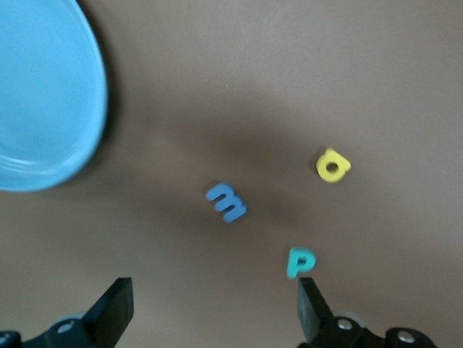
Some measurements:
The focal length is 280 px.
What is the Euclidean distance from the gripper fingertips to the blue plate seen at 53,90? Reply in plain English.
20.9 cm in a straight line.
